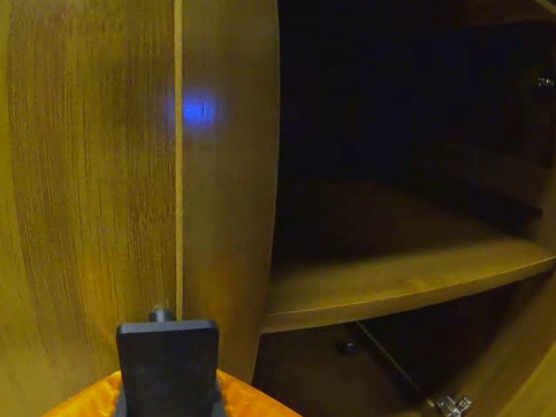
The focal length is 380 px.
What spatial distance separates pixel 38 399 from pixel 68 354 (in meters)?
0.061

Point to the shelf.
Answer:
[403, 275]

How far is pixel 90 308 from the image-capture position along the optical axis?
0.150 m

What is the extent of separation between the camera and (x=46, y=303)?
0.143 m

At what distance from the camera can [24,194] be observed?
0.122 meters

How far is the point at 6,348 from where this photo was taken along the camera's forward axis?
5.72 inches

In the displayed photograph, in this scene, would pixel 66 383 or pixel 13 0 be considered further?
pixel 66 383

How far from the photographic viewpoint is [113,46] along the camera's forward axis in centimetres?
11.1

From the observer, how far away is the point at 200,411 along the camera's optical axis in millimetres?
105

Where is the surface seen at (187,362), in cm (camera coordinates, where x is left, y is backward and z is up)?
(2.5, -10.1, -5.4)

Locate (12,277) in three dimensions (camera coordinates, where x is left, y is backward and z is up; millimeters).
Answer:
(118, -132, -37)

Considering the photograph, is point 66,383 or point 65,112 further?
point 66,383

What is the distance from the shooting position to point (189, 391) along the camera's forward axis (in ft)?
0.336

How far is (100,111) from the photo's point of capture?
0.392ft

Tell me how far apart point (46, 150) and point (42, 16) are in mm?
60

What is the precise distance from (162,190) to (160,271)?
42mm

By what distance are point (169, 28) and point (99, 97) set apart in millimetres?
39
